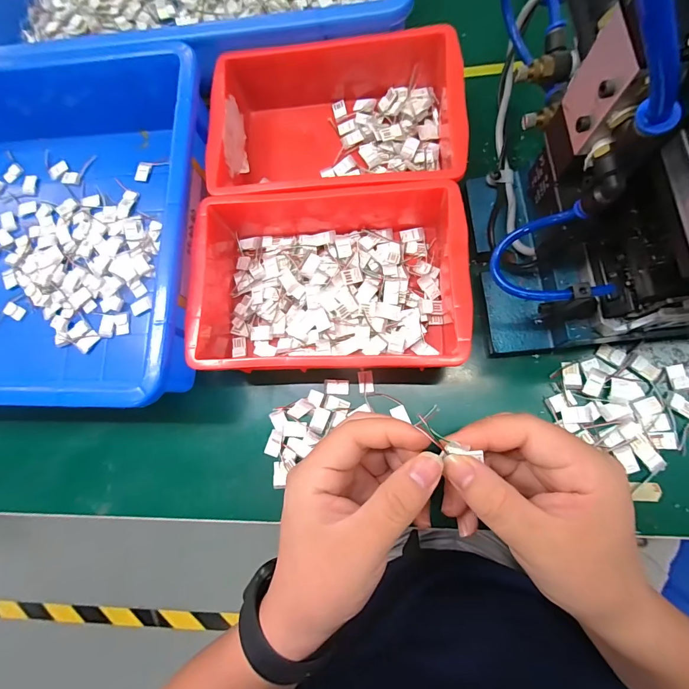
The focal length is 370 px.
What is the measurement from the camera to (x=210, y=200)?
0.916 ft

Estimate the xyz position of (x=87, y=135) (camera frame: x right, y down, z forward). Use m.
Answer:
(-0.253, -0.206, 0.365)

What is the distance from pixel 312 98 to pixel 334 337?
0.221m

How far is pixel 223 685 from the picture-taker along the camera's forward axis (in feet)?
0.777

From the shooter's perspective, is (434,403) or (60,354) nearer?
(434,403)

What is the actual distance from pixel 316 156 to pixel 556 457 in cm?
30.6

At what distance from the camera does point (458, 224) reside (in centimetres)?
25.4

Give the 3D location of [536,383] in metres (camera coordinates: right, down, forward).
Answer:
(0.148, 0.030, 0.285)

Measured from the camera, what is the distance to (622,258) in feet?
0.764

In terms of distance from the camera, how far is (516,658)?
28.2 centimetres

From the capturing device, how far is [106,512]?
30.1 cm

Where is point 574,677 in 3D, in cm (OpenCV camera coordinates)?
(16.3, 23.6, 26.2)

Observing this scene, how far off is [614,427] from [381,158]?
10.97 inches

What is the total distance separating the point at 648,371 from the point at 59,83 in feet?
1.951

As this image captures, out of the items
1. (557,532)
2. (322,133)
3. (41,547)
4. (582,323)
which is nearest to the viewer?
(557,532)

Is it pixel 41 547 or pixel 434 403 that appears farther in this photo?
pixel 41 547

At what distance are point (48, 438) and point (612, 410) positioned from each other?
1.452 feet

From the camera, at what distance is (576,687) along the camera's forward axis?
0.255 metres

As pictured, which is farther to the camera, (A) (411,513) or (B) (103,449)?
(B) (103,449)

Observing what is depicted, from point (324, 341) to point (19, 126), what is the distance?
1.255 ft

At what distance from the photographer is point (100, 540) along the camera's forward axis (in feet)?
4.300

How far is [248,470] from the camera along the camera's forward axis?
0.976 feet

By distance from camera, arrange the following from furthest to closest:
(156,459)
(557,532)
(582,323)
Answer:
(156,459) > (582,323) > (557,532)
